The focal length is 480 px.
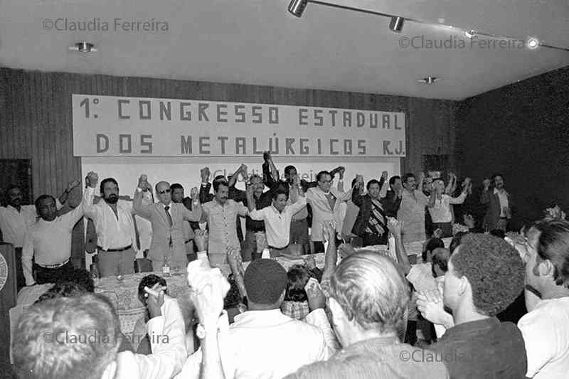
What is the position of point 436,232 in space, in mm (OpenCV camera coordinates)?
(1316, 370, 4125)

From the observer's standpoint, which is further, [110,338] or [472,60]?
[472,60]

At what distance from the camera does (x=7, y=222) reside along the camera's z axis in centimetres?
528

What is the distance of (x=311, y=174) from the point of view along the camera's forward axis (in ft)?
25.2

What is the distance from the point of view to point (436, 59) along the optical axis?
6.13 meters

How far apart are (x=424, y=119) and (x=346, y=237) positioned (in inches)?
155

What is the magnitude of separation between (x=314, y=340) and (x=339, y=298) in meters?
0.57

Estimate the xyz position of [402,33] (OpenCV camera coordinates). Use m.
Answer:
(1.28, -1.68, 5.13)

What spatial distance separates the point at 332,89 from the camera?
784 centimetres

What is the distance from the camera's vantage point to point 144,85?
20.9 ft

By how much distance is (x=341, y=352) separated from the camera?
97 cm

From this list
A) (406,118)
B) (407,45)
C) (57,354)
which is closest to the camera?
(57,354)

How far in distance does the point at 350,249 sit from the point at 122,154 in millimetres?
3773

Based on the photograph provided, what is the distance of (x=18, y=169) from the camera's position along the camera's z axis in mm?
5770

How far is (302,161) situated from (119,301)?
4.84 meters

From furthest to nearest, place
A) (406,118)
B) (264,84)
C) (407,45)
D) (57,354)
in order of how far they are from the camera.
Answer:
1. (406,118)
2. (264,84)
3. (407,45)
4. (57,354)

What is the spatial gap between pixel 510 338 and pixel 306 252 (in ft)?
14.6

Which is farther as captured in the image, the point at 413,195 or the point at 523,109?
the point at 523,109

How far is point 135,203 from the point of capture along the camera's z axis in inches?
196

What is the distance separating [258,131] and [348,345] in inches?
245

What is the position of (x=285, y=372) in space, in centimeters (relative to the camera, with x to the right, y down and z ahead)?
(0, 57, 147)

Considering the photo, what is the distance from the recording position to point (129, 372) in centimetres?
124

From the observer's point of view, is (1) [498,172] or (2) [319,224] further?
(1) [498,172]
